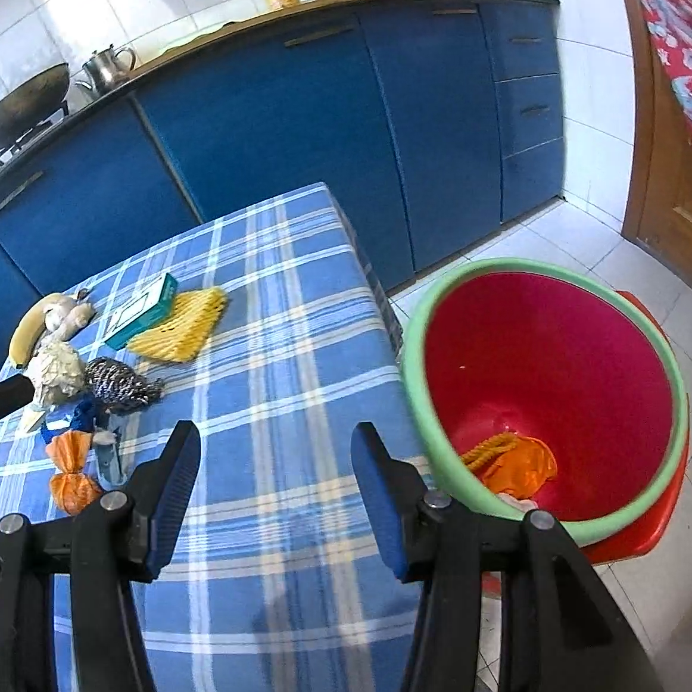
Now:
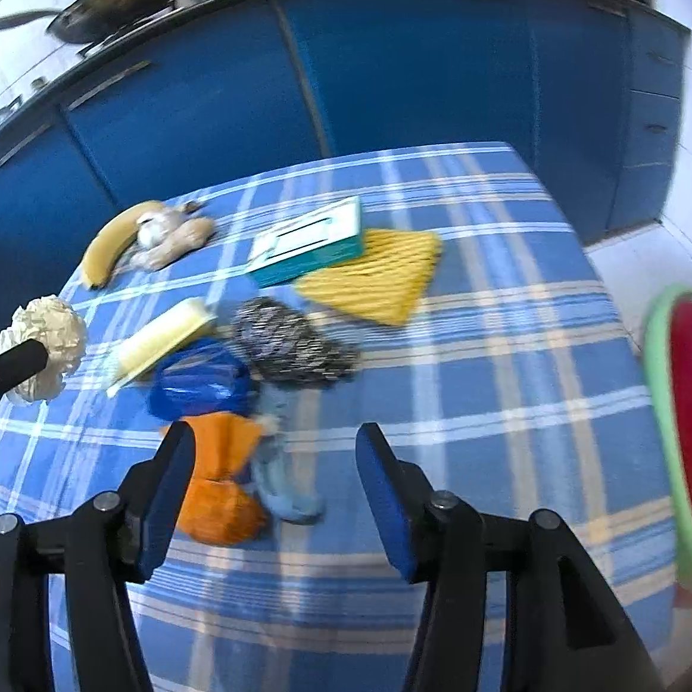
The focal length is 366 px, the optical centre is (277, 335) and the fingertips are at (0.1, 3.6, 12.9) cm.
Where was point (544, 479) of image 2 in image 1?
[278, 453]
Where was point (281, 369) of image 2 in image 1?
[109, 401]
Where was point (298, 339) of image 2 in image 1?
[118, 380]
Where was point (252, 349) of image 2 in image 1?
[93, 391]
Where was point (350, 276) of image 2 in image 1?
[160, 332]
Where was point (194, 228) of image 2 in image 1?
[79, 313]
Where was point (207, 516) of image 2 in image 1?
[70, 496]
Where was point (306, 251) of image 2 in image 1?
[133, 320]
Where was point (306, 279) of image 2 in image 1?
[133, 340]
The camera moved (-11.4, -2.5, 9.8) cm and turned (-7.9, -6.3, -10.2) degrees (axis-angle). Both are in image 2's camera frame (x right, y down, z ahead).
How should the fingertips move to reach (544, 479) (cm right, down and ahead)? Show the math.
Same point in image 1: (278, 453)
Lens distortion: too large to triangulate
Depth by eye ≈ 13.2 cm
Right of the camera ≈ 12.9 cm
Down from the camera ≈ 7.0 cm
Offset = (right, down, depth) − fingertips = (12.9, 7.0, 13.2) − (0.1, 3.6, 12.9) = (12.8, 3.4, 0.3) cm
Would the fingertips close on that exact spot? no
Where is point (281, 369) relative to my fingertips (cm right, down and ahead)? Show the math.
Same point in image 1: (109, 401)
Lens distortion: too large to triangulate
Depth by eye ≈ 20.0 cm
Right of the camera = (x − centre x) × depth ÷ focal length = (281 − 277) × 20.0 ÷ 366 = 0.2 cm
Down from the camera = (y − centre y) × depth ÷ focal length = (369 − 335) × 20.0 ÷ 366 = 1.9 cm
Offset = (right, down, depth) − fingertips = (0.2, 1.9, 20.0) − (0.1, 3.6, 12.9) = (0.1, -1.7, 7.1) cm
Would the fingertips close on that exact spot? no
